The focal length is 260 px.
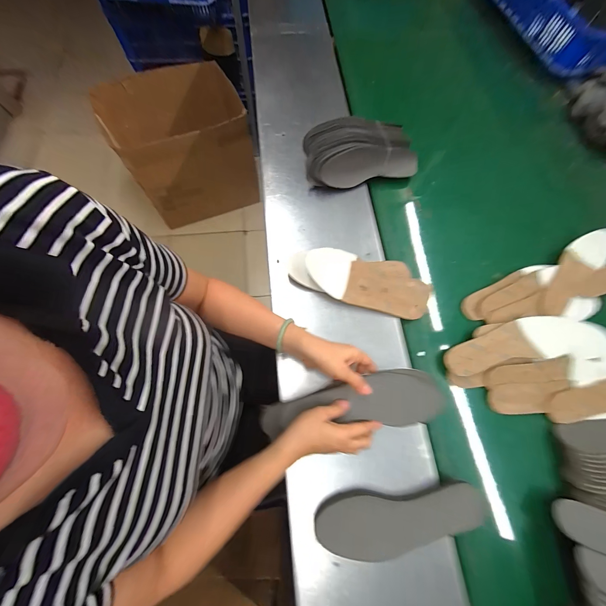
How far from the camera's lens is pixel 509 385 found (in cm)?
48.8

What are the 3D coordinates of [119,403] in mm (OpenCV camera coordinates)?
(-154, 84, 216)

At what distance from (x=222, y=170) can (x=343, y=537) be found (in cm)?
136.3

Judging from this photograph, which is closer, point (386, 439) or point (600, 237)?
point (386, 439)

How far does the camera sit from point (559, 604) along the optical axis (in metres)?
0.380

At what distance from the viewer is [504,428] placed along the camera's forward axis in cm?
47.9

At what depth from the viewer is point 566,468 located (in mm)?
446

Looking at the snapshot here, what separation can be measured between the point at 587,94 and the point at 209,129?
1.249m

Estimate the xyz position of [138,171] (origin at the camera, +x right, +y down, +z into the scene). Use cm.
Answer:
(-71.0, -56.7, 110.8)

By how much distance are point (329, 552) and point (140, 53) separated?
1914 millimetres

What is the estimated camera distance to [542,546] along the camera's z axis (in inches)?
16.23

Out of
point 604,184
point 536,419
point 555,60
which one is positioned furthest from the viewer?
point 555,60

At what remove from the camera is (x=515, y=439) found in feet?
1.557

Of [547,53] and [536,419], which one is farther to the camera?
[547,53]

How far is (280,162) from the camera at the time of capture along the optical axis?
0.632m

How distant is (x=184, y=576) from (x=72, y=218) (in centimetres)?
40.9

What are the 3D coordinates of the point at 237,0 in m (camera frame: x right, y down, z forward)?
(-0.262, -1.215, 1.029)

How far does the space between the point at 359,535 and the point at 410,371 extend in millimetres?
247

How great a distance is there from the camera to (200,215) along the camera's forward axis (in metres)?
1.363

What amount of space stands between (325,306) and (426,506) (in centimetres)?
35.8

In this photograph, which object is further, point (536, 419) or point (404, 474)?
point (536, 419)

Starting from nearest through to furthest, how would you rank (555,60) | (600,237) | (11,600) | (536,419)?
(11,600) < (536,419) < (600,237) < (555,60)

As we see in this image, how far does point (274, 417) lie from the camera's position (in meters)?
0.429
